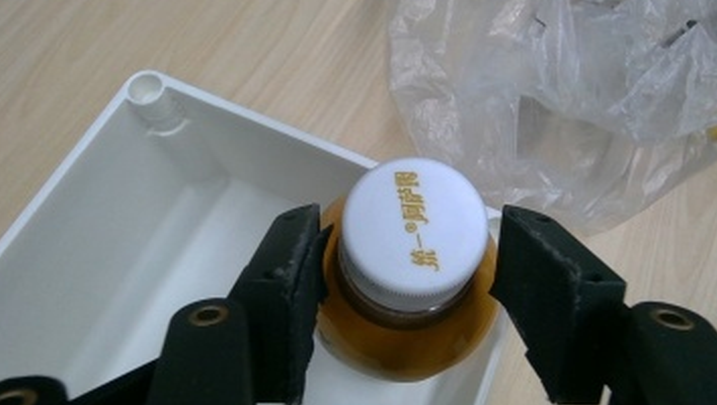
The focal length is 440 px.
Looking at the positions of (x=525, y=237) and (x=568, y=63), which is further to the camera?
(x=568, y=63)

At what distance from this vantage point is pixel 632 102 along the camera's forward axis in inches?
7.39

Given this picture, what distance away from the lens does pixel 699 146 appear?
21.9cm

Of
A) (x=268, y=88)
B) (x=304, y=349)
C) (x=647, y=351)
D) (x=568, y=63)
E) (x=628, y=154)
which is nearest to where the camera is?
(x=647, y=351)

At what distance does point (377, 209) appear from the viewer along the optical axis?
0.239ft

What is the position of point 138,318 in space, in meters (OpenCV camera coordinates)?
(-0.122, 0.065, 0.247)

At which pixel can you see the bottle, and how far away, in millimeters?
(404,320), 85 millimeters

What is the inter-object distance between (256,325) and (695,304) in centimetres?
27.0

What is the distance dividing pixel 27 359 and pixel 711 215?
15.06 inches

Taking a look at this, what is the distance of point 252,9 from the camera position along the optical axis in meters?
0.331

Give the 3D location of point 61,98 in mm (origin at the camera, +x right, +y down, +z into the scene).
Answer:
(-203, -71, 307)

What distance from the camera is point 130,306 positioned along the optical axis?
0.248 meters

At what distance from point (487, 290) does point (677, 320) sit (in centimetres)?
3.9

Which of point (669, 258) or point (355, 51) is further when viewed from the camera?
point (355, 51)

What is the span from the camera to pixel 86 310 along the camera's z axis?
234 millimetres

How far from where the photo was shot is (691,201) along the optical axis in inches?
10.38

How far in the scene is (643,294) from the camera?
0.798ft

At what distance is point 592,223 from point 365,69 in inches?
7.00

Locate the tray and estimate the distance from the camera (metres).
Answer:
(96,244), 0.223 metres
